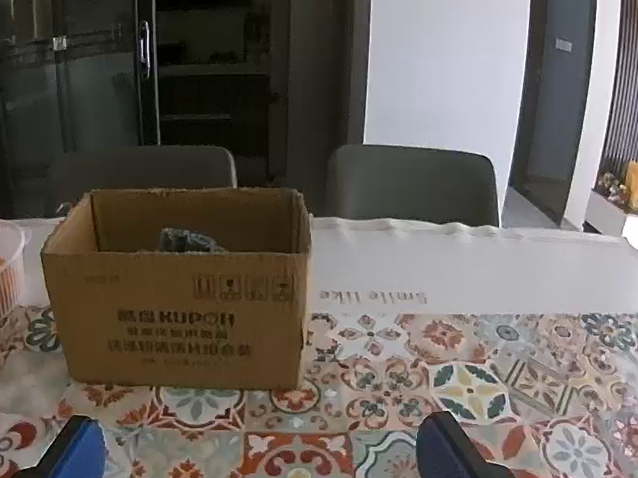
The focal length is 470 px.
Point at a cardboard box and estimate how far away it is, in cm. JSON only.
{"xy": [139, 312], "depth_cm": 40.1}
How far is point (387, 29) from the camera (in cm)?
133.4
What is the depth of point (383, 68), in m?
1.404
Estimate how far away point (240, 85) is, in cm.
174.1
